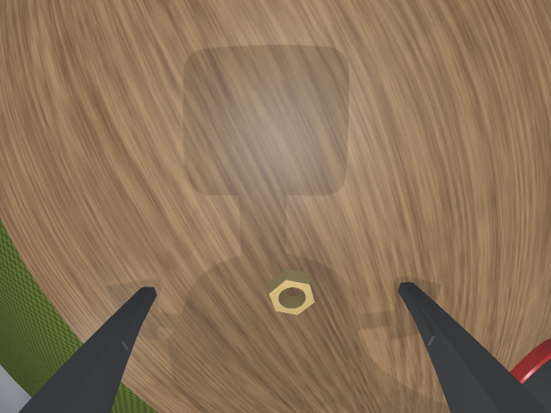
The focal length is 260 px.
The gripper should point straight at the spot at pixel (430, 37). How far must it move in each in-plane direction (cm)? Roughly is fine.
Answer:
right: 6 centimeters / up: 10 centimeters
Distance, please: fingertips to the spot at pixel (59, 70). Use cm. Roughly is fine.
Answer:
14 centimeters
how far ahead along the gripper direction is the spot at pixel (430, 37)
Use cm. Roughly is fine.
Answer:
1 centimeter
